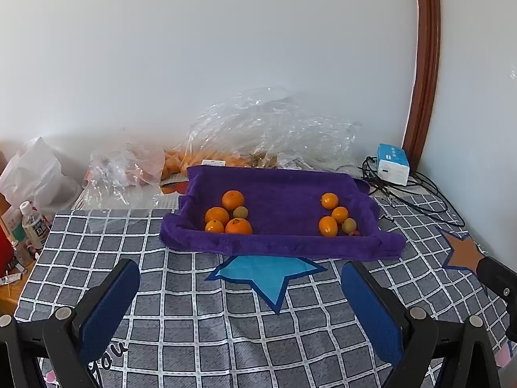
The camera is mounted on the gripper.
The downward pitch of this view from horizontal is 34°.
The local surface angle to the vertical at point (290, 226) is 89°.
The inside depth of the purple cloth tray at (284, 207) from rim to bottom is 3.5 cm.
